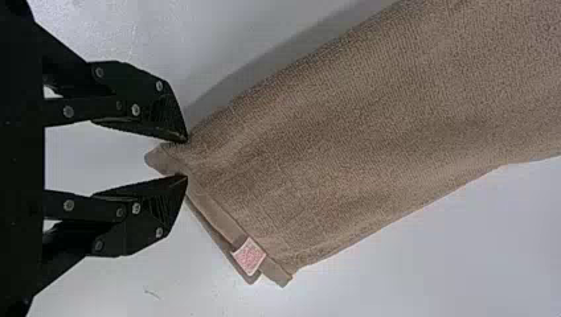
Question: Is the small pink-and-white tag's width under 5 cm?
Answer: Yes.

